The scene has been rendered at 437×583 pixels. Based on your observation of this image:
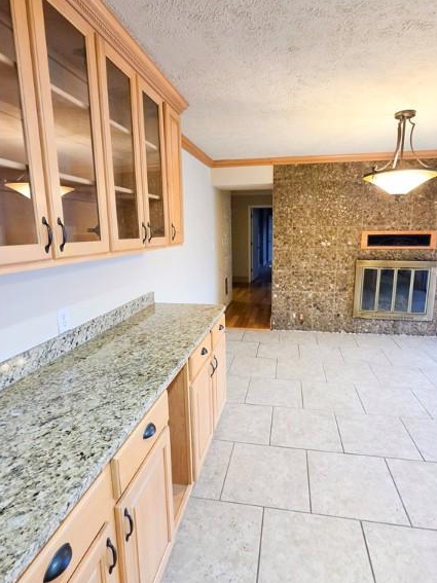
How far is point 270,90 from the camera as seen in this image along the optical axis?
2082mm

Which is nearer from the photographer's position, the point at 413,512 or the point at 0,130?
the point at 0,130

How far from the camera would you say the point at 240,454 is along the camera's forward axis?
7.16ft

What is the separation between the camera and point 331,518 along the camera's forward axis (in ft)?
5.55

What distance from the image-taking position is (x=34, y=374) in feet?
4.62

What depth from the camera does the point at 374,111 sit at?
8.04ft

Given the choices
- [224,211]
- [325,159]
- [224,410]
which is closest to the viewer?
[224,410]

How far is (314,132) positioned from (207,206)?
168 centimetres

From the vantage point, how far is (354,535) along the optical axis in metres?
1.60

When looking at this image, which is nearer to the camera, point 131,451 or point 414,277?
point 131,451

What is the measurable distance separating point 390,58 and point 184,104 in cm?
131

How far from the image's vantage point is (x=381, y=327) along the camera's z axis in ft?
14.1

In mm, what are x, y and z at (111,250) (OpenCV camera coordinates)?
(-477, -188, 1481)

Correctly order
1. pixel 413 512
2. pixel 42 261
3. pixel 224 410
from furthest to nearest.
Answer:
1. pixel 224 410
2. pixel 413 512
3. pixel 42 261

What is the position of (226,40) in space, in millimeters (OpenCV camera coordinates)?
(45, -1215, 1525)

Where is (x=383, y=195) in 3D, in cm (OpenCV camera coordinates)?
(213, -124, 399)

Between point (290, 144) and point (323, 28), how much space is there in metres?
2.14

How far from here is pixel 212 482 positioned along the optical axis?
1971 millimetres

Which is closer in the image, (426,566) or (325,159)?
(426,566)

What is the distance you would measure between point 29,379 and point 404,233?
430cm

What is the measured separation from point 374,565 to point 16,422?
5.35ft

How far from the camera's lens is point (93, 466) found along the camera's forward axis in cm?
86

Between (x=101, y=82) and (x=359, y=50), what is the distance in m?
1.30
